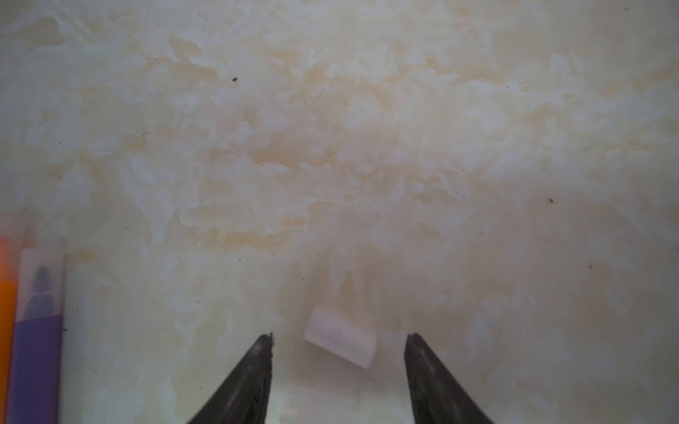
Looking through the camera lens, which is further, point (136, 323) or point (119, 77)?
point (119, 77)

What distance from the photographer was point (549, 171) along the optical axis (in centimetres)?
14.6

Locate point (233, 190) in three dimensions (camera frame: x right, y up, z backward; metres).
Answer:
(-0.065, 0.013, -0.149)

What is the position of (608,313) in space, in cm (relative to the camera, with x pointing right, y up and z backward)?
(14.8, -5.1, -12.8)

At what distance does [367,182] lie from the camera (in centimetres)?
14.8

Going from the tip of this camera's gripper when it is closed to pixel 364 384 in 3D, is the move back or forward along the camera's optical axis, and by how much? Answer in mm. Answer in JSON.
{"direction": "forward", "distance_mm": 29}

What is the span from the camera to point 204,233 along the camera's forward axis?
14.3 cm

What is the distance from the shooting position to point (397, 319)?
13.0 centimetres

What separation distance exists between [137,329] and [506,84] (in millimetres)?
268

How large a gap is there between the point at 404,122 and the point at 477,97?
0.171 ft

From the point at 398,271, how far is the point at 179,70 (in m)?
0.197

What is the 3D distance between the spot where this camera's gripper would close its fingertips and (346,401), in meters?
0.049

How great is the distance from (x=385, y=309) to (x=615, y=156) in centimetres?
16.9

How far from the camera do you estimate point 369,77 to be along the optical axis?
163 millimetres

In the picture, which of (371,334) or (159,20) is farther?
(159,20)

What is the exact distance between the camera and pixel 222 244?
0.465 ft

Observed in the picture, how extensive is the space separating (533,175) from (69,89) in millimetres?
317

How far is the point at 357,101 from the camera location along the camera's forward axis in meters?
0.160

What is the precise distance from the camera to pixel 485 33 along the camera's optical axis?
0.553 ft

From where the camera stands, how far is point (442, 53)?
16.6 centimetres

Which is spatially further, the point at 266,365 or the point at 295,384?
the point at 295,384

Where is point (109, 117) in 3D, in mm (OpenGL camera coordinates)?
(-156, 61, -162)

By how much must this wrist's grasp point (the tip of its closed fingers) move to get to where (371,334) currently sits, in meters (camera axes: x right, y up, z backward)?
(0.018, -0.011, -0.034)

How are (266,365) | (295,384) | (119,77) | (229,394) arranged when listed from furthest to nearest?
(119,77), (295,384), (266,365), (229,394)

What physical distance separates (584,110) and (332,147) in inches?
6.51

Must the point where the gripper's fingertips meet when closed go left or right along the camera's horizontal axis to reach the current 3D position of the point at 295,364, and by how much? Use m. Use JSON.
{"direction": "left", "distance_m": 0.023}

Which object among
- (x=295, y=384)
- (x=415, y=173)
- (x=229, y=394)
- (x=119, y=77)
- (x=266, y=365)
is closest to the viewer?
(x=229, y=394)
